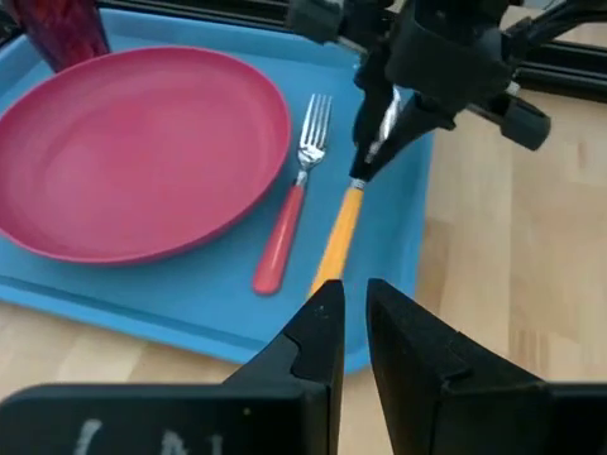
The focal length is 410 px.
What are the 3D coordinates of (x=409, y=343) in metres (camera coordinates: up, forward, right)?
(-0.020, 0.070, 0.018)

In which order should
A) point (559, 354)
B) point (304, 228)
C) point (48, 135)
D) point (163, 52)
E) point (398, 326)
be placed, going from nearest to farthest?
point (398, 326) < point (559, 354) < point (304, 228) < point (48, 135) < point (163, 52)

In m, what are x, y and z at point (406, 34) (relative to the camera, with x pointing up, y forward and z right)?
(0.096, 0.202, 0.051)

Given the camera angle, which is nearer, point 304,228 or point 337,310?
point 337,310

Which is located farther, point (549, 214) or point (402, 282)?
point (549, 214)

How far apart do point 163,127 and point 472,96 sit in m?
0.28

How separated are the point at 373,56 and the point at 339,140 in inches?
5.24

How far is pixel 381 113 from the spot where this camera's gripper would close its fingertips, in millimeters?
195

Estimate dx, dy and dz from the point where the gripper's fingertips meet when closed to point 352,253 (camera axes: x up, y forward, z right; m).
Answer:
(0.000, 0.205, 0.024)

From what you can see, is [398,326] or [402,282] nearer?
[398,326]

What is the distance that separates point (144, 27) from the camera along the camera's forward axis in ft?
1.58

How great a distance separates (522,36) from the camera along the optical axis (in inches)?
15.33

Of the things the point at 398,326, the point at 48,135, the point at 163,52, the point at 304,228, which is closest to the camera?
the point at 398,326

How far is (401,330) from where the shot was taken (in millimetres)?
74

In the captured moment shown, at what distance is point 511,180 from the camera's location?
35.6cm

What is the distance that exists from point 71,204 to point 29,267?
5.8 centimetres

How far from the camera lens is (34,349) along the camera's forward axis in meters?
0.28

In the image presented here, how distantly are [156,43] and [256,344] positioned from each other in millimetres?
394

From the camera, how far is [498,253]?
0.31 m

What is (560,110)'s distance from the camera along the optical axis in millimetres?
410

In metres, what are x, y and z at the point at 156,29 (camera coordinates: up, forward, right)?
(0.231, 0.482, -0.171)

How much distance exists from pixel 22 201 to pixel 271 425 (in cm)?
37.0

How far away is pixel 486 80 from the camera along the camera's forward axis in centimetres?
20.2

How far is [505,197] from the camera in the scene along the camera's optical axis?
0.34 m

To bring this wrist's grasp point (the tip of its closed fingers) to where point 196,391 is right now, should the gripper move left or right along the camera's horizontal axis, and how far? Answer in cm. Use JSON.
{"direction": "left", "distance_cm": 2.3}

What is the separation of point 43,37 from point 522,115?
438 mm

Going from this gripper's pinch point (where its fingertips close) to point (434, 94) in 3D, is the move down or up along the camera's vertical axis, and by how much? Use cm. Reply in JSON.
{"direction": "up", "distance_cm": 9.1}
